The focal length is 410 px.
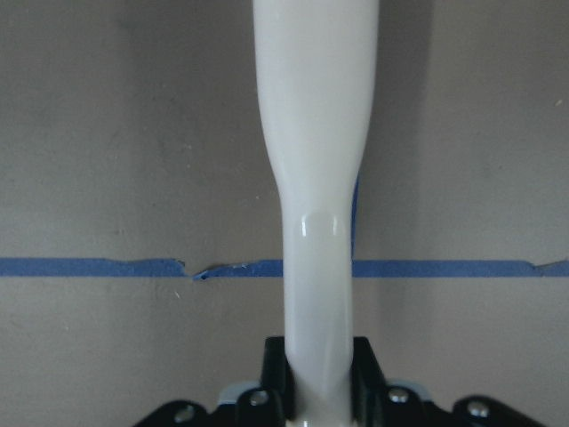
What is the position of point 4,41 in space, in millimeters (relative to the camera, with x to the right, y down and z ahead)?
(-126, -75, 180)

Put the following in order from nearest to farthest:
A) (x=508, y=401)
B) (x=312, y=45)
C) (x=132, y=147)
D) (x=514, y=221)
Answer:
1. (x=312, y=45)
2. (x=132, y=147)
3. (x=514, y=221)
4. (x=508, y=401)

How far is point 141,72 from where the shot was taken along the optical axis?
188 millimetres

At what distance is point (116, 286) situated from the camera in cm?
21.2

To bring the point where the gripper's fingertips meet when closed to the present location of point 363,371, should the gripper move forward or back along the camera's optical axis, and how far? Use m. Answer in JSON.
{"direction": "back", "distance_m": 0.029}

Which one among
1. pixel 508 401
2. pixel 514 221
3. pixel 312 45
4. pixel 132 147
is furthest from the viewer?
pixel 508 401

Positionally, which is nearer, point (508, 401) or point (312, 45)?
point (312, 45)

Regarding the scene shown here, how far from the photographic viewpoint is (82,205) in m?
0.200

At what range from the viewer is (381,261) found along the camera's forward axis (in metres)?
0.220

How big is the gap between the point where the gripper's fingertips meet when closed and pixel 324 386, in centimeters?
3.0

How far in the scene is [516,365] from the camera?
243 millimetres

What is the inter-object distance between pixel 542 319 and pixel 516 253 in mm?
47

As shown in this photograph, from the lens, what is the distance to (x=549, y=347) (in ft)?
0.795

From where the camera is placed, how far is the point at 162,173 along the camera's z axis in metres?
0.200

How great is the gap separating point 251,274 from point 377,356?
88 mm

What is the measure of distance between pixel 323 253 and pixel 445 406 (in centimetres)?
17.8

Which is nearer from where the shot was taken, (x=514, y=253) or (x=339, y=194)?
(x=339, y=194)

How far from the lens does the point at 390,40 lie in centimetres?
19.3

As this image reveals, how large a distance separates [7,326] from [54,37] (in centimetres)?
14.6

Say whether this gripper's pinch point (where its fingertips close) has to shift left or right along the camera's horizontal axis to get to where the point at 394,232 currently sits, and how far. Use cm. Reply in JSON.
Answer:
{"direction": "right", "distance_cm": 4.4}

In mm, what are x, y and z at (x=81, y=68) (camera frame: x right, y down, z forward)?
(-94, -64, 186)

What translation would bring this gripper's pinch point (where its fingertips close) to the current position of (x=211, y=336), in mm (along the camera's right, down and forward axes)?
(-53, 8, 63)

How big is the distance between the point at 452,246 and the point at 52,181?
20.6cm

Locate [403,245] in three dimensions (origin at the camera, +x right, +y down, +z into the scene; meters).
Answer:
(0.060, 0.019, 0.219)

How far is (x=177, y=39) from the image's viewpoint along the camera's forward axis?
186 mm

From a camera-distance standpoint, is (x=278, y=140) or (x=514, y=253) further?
(x=514, y=253)

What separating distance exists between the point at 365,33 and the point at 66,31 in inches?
5.36
